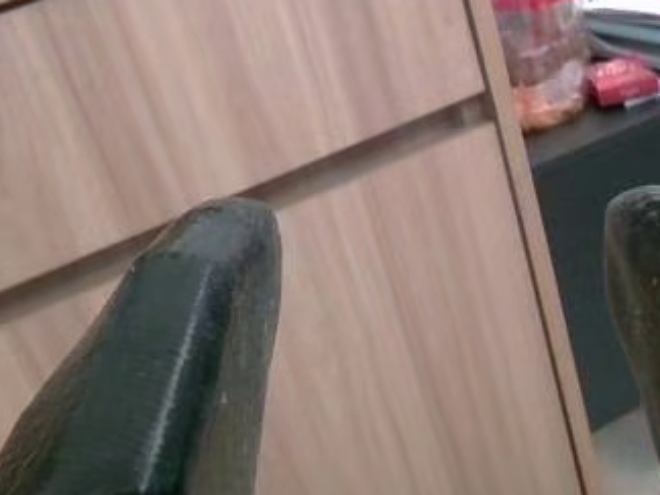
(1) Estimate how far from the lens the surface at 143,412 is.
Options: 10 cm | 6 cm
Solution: 6 cm
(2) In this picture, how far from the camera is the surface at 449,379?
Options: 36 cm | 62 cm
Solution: 62 cm
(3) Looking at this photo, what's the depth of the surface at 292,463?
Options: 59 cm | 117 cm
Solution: 59 cm
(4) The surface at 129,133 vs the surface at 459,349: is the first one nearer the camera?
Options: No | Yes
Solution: Yes
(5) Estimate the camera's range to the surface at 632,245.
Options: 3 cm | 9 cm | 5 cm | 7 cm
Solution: 9 cm
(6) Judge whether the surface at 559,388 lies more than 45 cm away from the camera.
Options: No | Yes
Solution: Yes
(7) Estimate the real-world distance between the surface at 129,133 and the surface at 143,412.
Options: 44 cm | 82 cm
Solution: 44 cm
